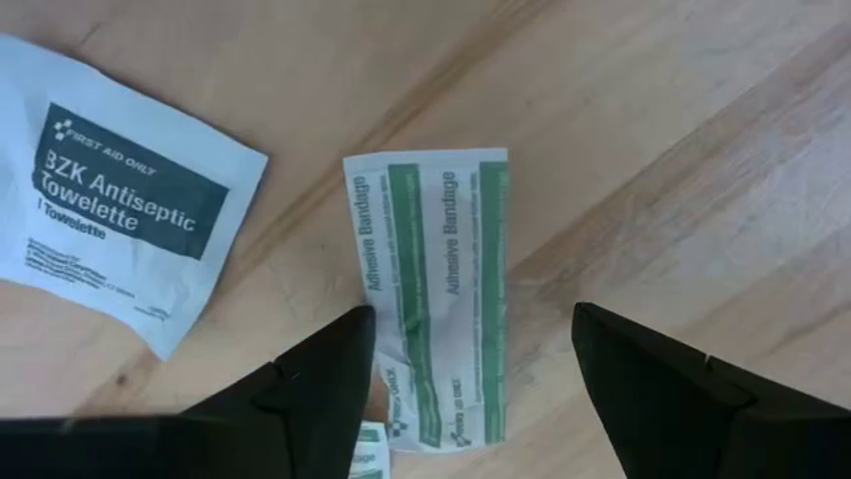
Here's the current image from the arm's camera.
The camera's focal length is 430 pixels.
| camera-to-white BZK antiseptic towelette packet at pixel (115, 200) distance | 3.5 inches |
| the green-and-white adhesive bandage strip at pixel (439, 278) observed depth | 4.0 inches |
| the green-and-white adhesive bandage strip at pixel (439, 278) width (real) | 1.2 inches |
